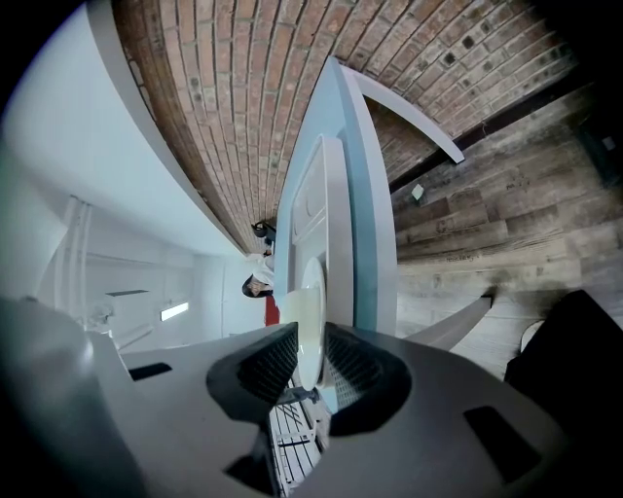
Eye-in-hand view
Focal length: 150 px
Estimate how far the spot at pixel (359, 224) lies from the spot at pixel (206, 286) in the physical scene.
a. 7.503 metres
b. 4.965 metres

b

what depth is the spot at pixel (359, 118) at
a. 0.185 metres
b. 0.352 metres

a

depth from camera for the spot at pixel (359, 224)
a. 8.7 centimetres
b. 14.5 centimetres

b

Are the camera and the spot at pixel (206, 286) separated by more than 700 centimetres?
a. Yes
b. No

b

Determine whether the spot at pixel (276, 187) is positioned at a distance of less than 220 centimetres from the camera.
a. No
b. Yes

b

